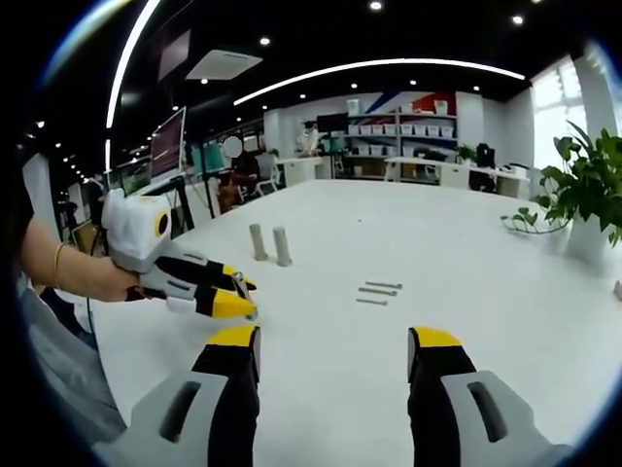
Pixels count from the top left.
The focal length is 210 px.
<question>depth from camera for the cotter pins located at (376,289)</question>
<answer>27 cm</answer>
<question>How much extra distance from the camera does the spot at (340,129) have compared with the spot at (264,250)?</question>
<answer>334 cm</answer>
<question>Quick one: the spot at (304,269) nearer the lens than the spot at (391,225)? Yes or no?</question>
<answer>yes</answer>
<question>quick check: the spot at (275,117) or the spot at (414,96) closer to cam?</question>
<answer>the spot at (414,96)</answer>
